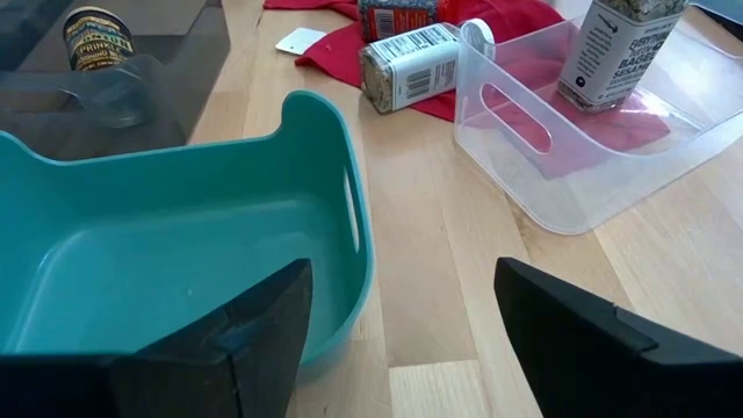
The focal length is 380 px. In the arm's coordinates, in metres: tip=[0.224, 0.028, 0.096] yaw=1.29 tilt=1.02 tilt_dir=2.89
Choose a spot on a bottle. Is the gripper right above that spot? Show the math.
Bottle: at (614, 47)
Going straight down, the gripper lands at: (400, 372)
Gap right in the picture ≈ 0.156 m
Gap up in the picture ≈ 0.194 m
Picture right, in the arm's axes = (cos(yaw), sin(yaw)) = (cos(1.29), sin(1.29)) = (0.277, 0.961)
Picture up, in the arm's axes = (-sin(yaw), cos(yaw)) = (-0.961, 0.277)
Move = gap right * picture right + gap up * picture up = 0.156 * (0.277, 0.961) + 0.194 * (-0.961, 0.277) = (-0.143, 0.204) m
Goal = tip + move = (0.224, 0.028) + (-0.143, 0.204) = (0.081, 0.232) m
Length of the move = sqrt((-0.143)^2 + 0.204^2) = 0.249 m
Lined up (within 0.02 m)? 0.249 >= 0.02, so no
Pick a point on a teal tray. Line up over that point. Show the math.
Teal tray: at (174, 232)
Going straight down, the gripper lands at: (400, 372)
Gap right in the picture ≈ -0.142 m
Gap up in the picture ≈ 0.085 m
Picture right, in the arm's axes = (cos(yaw), sin(yaw)) = (cos(1.29), sin(1.29)) = (0.277, 0.961)
Picture up, in the arm's axes = (-sin(yaw), cos(yaw)) = (-0.961, 0.277)
Move = gap right * picture right + gap up * picture up = -0.142 * (0.277, 0.961) + 0.085 * (-0.961, 0.277) = (-0.121, -0.113) m
Goal = tip + move = (0.224, 0.028) + (-0.121, -0.113) = (0.103, -0.085) m
Length of the move = sqrt((-0.121)^2 + (-0.113)^2) = 0.166 m
Lined up to begin with (within 0.02 m)? 0.166 >= 0.02, so no
